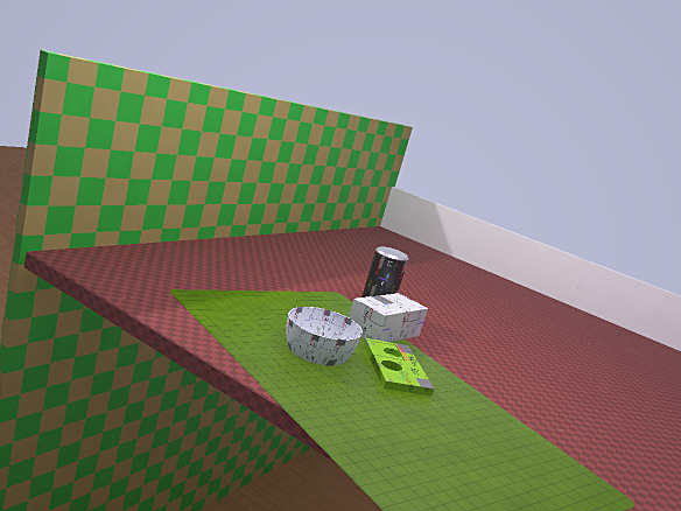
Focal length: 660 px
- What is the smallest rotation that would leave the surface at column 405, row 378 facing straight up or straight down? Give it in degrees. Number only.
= 1
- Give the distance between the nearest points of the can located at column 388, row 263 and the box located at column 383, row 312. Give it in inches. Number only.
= 0.6
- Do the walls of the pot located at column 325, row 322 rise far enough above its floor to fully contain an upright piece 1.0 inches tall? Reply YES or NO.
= YES
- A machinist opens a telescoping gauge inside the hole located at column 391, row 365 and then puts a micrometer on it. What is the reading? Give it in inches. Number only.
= 1.4
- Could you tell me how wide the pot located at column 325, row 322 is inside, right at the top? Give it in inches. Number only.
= 4.6
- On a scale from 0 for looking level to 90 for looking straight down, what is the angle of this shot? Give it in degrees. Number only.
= 15
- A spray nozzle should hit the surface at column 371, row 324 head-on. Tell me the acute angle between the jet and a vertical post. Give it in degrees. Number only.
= 90
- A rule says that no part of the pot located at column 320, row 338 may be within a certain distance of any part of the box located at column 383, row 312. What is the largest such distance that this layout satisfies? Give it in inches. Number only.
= 2.6
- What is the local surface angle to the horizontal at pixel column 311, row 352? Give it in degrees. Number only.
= 73
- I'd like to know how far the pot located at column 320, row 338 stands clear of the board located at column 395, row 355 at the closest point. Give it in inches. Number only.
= 1.3
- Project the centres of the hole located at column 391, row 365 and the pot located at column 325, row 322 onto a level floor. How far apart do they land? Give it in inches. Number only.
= 4.6
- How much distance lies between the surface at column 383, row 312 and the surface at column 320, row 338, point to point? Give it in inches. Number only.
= 7.3
